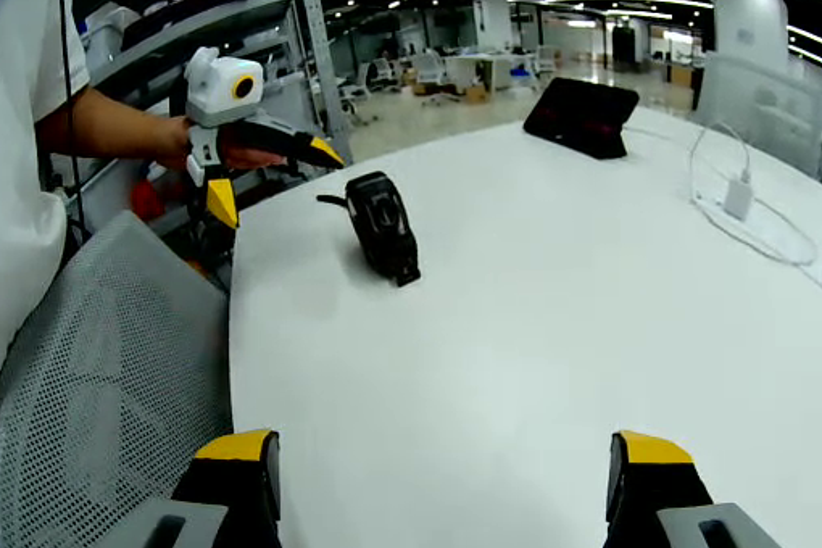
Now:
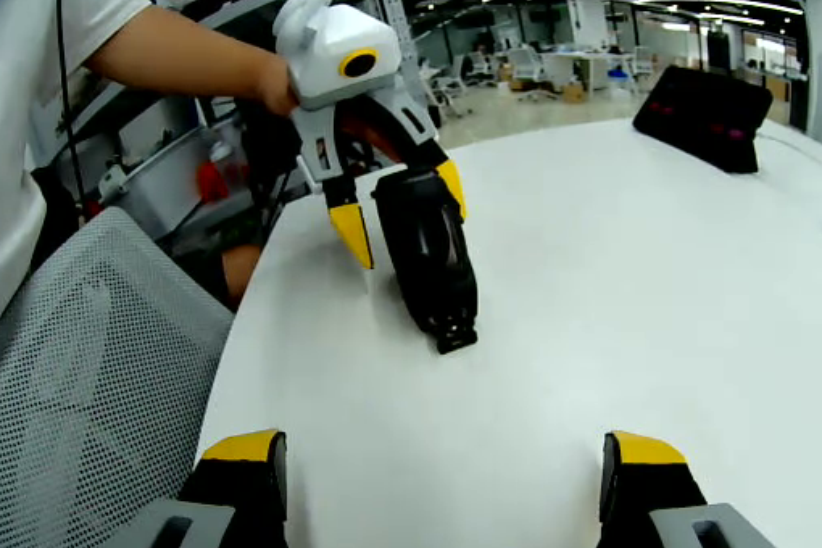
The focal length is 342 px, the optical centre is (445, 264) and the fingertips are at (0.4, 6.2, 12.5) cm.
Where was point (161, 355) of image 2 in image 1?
[174, 332]
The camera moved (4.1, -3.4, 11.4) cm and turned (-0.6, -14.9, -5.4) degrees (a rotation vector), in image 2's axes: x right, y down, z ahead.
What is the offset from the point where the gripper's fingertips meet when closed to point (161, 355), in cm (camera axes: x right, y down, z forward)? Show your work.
Match in image 1: (174, 332)
Lens distortion: too large to triangulate
Estimated depth ≈ 20.1 cm
Right of the camera ≈ -23.2 cm
Down from the camera ≈ 7.4 cm
Offset = (right, down, depth) − fingertips = (-23.2, 7.4, 20.1) − (0.4, 6.2, 12.5) = (-23.6, 1.2, 7.6) cm
Between the fingers? no
